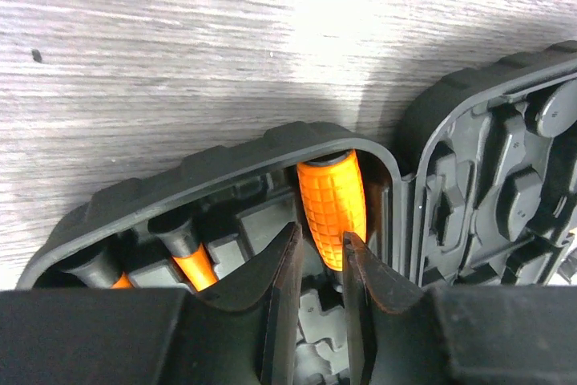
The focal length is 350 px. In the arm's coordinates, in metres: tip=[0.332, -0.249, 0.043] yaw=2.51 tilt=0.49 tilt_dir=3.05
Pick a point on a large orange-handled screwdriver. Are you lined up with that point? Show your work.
Large orange-handled screwdriver: pixel (331, 184)
Where the gripper would land: (319, 234)
Gap right in the image ≈ 0.005 m
Gap up in the image ≈ 0.026 m
Image right, in the arm's axes = (cos(yaw), sin(yaw)) = (cos(2.51), sin(2.51)) = (-0.807, 0.590)
Image up, in the arm's axes = (-sin(yaw), cos(yaw)) = (-0.590, -0.807)
Move = gap right × image right + gap up × image up = 0.005 × (-0.807, 0.590) + 0.026 × (-0.590, -0.807) = (-0.019, -0.018) m
Target = tip + move = (0.332, -0.249) + (-0.019, -0.018) = (0.313, -0.267) m
Distance to move = √((-0.019)² + (-0.018)²) = 0.026 m
Lined up (within 0.02 m)? 0.026 ≥ 0.02, so no
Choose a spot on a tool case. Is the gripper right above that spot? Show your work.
Tool case: pixel (482, 182)
Where the gripper would land: (319, 234)
Gap right in the image ≈ 0.112 m
Gap up in the image ≈ -0.014 m (as if seen from straight overhead; perspective puts the point's pixel above the landing spot)
Image right, in the arm's axes = (cos(yaw), sin(yaw)) = (cos(2.51), sin(2.51)) = (-0.807, 0.590)
Image up, in the arm's axes = (-sin(yaw), cos(yaw)) = (-0.590, -0.807)
Move = gap right × image right + gap up × image up = 0.112 × (-0.807, 0.590) + (-0.014) × (-0.590, -0.807) = (-0.082, 0.077) m
Target = tip + move = (0.332, -0.249) + (-0.082, 0.077) = (0.250, -0.172) m
Distance to move = √((-0.082)² + 0.077²) = 0.112 m
Lined up (within 0.02 m)? 0.112 ≥ 0.02, so no
